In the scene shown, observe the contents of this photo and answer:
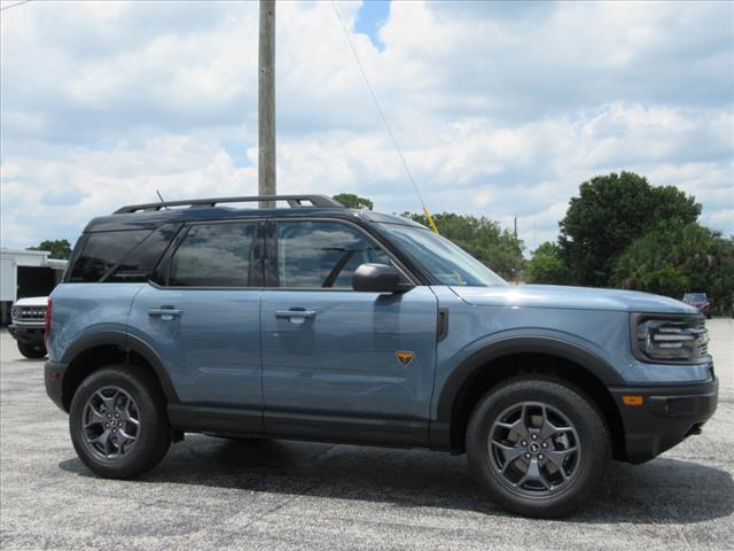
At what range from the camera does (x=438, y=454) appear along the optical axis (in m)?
6.30

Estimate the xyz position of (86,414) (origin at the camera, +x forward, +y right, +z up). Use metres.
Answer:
(5.73, -2.09, -1.04)

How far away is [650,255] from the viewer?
53.4 m

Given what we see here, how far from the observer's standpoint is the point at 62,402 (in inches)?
235

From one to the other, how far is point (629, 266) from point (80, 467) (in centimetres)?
5360

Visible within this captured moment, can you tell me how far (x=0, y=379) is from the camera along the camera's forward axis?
502 inches

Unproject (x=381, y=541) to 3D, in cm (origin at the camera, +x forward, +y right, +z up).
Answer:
(414, 8, -143)

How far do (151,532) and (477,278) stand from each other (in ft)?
8.48

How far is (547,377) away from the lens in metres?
4.62

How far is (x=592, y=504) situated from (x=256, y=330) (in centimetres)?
242

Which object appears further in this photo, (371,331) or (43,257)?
(43,257)

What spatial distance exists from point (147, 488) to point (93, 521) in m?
0.81

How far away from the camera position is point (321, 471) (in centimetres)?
578

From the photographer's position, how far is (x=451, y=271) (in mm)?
5145

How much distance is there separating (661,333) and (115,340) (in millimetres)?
3732

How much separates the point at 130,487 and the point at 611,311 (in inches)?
137

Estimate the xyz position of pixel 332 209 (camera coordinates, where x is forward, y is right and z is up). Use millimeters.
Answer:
(5297, -241, 454)

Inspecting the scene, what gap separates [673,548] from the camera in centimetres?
399

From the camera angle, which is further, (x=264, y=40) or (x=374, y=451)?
(x=264, y=40)

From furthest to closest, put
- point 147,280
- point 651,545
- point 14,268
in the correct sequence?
point 14,268 → point 147,280 → point 651,545

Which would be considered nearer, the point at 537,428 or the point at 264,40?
the point at 537,428

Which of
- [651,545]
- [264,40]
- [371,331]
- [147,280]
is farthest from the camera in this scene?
[264,40]

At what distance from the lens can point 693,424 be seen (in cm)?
442
